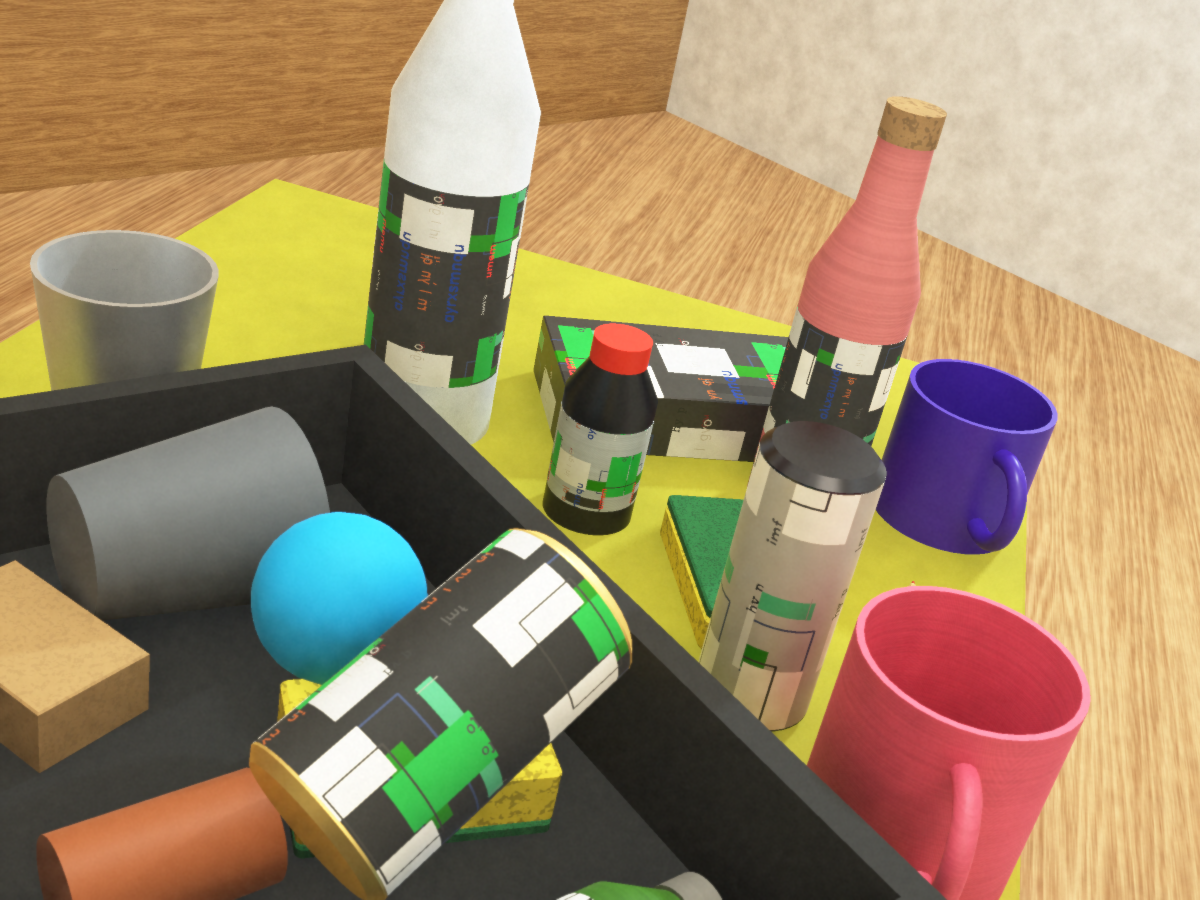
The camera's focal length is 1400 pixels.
Q: From where this photo was taken, how far away is the surface at 1109,367? Measure in cm. A rough figure will do.
A: It's roughly 313 cm from the lens.
Q: From where this photo was taken, how far away is the surface at 1110,867? Measure in cm. A rough figure will do.
A: It's roughly 175 cm from the lens.
Q: From where this photo was taken, how far away is the bottle located at 602,434? Measure in cm. A rough figure will do.
A: It's roughly 70 cm from the lens.
Q: From where this photo was taken, how far away is the can located at 791,566? Measure in cm. A rough figure will do.
A: It's roughly 57 cm from the lens.
Q: From where this photo was taken, how far away is the cup located at 182,516? Measure in cm. A rough figure will do.
A: It's roughly 56 cm from the lens.
Q: From where this photo was taken, how far away is the mug located at 941,756? Measure in cm. A rough figure will do.
A: It's roughly 50 cm from the lens.
